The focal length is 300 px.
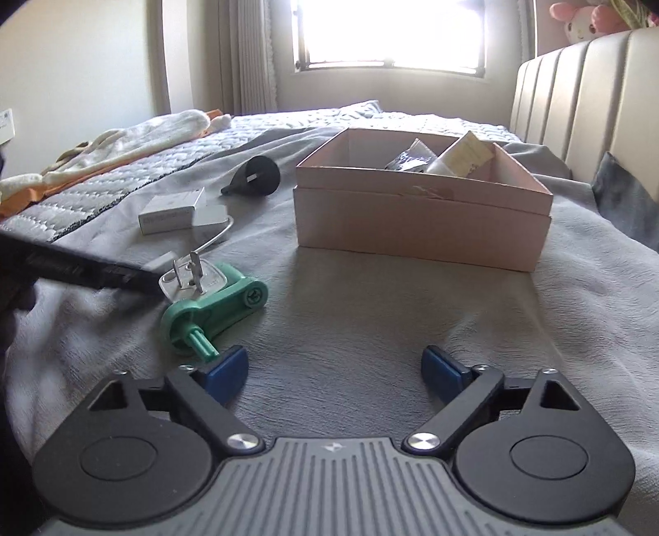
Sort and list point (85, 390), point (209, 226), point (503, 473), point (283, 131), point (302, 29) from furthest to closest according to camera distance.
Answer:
point (302, 29)
point (283, 131)
point (209, 226)
point (85, 390)
point (503, 473)

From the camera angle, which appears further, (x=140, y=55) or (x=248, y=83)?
(x=248, y=83)

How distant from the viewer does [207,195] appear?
376 mm

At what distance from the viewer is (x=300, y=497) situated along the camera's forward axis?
42mm

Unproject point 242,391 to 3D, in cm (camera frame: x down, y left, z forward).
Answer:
(5.5, 4.4, 13.5)

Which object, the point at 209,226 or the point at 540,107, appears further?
the point at 540,107

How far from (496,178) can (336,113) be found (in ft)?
3.194

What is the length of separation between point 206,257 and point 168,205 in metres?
0.107

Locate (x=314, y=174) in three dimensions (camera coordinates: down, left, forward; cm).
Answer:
(-7.5, 1.4, 21.6)

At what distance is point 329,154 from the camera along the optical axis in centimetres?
29.8

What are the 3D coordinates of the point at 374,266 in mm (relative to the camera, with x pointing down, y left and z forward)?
(-8, -30, 226)

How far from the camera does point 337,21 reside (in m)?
1.737

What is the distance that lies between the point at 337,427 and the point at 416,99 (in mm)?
2294

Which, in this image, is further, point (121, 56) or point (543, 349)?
point (121, 56)

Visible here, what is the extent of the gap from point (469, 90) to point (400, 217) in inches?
84.05

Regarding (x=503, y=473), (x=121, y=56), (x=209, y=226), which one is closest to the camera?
(x=503, y=473)

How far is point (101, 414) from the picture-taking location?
5.2 centimetres

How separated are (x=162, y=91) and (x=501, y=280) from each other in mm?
2243

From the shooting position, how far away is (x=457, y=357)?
0.494ft

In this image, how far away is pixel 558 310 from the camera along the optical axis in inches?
6.95

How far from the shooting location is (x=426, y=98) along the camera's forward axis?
1848 millimetres

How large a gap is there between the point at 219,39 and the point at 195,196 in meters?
2.522

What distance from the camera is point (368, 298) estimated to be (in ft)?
0.637
